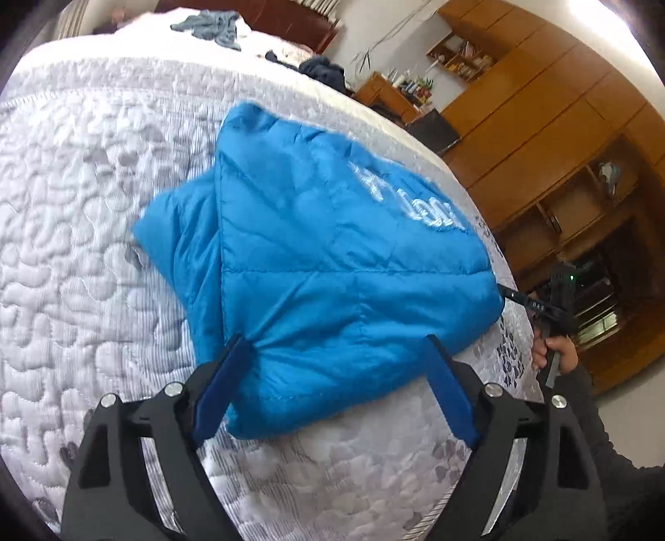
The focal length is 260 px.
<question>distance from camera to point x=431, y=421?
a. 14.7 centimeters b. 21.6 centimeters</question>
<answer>b</answer>
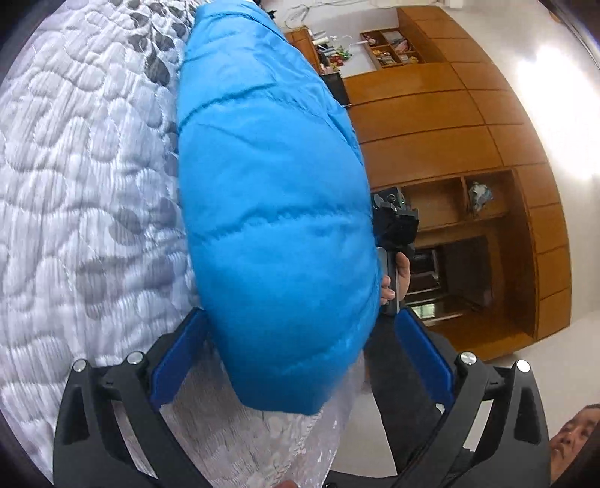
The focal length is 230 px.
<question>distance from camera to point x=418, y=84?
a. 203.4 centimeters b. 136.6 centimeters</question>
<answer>b</answer>
